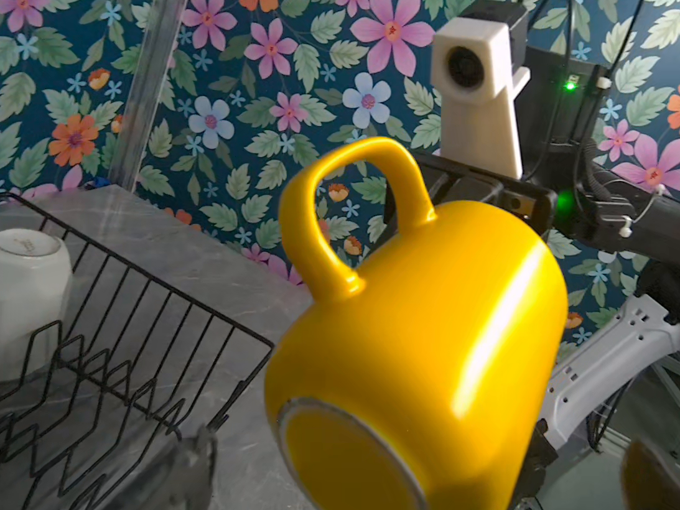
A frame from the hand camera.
I want to know how far the point at column 310, row 330 is from the camera. Answer in centimetres.
Answer:
12.4 centimeters.
Distance of the point at column 318, row 19 from the lens? Answer in centimetres.
Answer:
70.7 centimeters.
Report the depth value at the point at column 29, row 413. Answer in centimetres.
Answer:
46.1 centimeters.
Depth reading at the point at column 8, row 24? Answer in centimetres.
Answer:
58.8 centimeters.
Need to know if the point at column 657, row 273 is further from the camera than the point at column 657, row 251. Write 1 for yes and 0 for no.
Answer:
1
